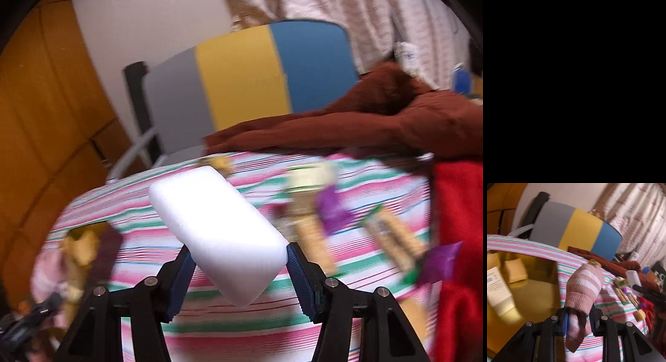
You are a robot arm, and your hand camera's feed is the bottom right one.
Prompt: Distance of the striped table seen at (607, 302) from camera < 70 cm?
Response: Yes.

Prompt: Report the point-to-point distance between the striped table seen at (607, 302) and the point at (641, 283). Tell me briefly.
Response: Somewhere around 39.2 cm.

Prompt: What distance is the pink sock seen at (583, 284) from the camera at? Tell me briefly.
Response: Looks like 9.5 cm.

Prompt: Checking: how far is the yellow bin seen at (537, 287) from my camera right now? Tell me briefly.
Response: 21.8 cm, roughly.

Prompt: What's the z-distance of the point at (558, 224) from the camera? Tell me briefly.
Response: Looks like 80.6 cm.

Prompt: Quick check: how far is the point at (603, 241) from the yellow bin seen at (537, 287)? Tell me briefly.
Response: Looks like 98.1 cm.

